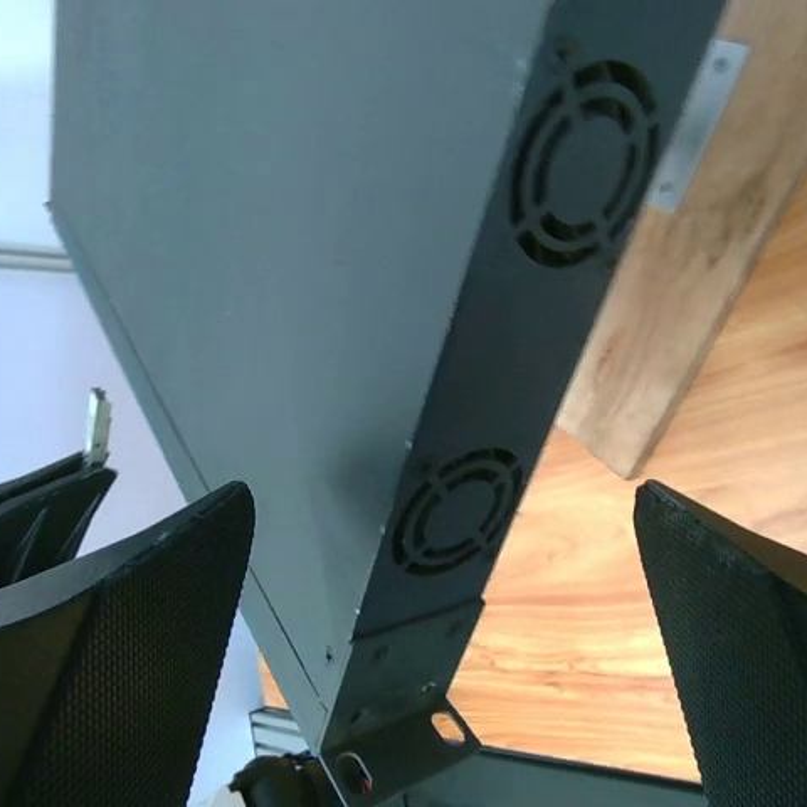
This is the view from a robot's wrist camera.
how far ahead along the gripper direction is the small grey metal stub at (722, 66)

31.4 centimeters.

For alignment with the small grey metal stub at (722, 66), is a rightward move of the end effector required?

yes

